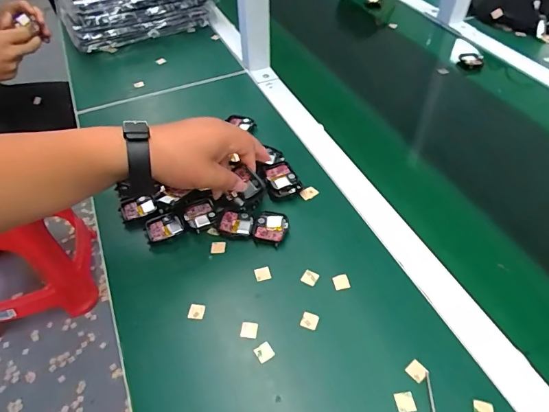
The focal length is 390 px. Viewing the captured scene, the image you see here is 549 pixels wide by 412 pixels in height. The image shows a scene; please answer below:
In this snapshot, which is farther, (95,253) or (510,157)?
(95,253)

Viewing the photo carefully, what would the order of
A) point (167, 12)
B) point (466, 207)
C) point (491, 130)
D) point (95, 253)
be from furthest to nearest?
point (95, 253)
point (466, 207)
point (491, 130)
point (167, 12)

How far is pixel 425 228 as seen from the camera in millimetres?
1186

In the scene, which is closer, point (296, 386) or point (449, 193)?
point (296, 386)

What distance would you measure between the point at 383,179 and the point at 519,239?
0.39m

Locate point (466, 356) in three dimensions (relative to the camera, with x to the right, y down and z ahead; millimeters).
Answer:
(177, 138, 360)

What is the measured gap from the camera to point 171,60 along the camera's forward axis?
76.1 centimetres

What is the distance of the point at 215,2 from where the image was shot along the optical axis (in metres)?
0.82

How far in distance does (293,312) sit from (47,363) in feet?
3.30

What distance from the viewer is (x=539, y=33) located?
78.1 centimetres

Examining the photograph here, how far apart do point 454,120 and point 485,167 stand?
0.522 ft

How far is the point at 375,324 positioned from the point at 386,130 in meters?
0.78

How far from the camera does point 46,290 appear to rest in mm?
1080

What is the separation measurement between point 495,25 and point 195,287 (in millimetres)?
826

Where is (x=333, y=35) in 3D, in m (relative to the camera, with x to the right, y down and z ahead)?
(0.176, -0.505, 1.160)

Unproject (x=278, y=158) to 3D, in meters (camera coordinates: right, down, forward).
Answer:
(0.006, -0.064, 0.530)

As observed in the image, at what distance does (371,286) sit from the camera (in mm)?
413

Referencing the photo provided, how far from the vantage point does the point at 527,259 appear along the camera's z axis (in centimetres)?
107.6

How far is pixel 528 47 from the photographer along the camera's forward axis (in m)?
0.81

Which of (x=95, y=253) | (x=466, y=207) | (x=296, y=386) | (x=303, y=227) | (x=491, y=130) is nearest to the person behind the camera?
(x=296, y=386)

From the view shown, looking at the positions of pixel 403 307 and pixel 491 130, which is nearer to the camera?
pixel 403 307

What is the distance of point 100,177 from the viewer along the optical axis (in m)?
0.39

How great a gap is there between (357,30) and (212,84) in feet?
2.08
